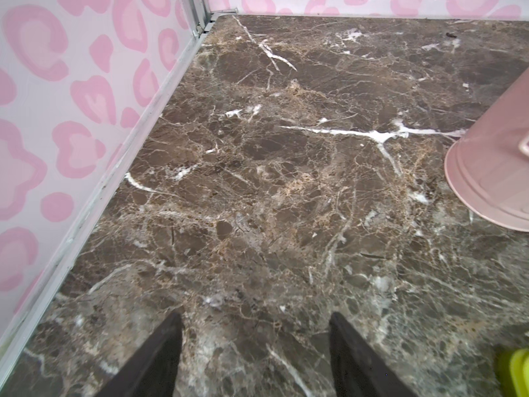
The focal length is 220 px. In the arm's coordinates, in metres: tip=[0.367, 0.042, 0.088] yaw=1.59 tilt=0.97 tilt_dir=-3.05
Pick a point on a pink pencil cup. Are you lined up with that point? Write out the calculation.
Pink pencil cup: pixel (511, 164)
Spot straight below the gripper: (266, 325)
Error right in the image ≈ 0.165 m
Error up in the image ≈ 0.084 m
Image right, in the arm's axes = (cos(yaw), sin(yaw)) = (cos(1.59), sin(1.59)) = (-0.019, 1.000)
Image up, in the arm's axes = (-sin(yaw), cos(yaw)) = (-1.000, -0.019)
Move = error right × image right + error up × image up = 0.165 × (-0.019, 1.000) + 0.084 × (-1.000, -0.019) = (-0.087, 0.163) m
Goal = tip + move = (0.367, 0.042) + (-0.087, 0.163) = (0.280, 0.205) m
Length of the move = √((-0.087)² + 0.163²) = 0.185 m
Lined up (within 0.02 m)? 0.185 ≥ 0.02, so no
